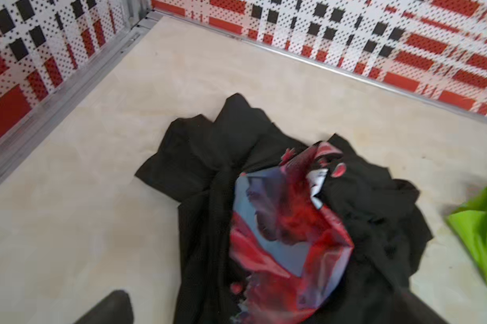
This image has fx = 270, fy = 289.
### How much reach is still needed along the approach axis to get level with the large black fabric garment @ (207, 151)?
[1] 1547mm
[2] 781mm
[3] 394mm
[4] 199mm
4

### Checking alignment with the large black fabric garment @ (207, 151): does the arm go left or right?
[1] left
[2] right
1

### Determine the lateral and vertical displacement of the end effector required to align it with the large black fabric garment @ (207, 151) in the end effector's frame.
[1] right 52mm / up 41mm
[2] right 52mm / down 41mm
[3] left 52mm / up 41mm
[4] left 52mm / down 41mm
4

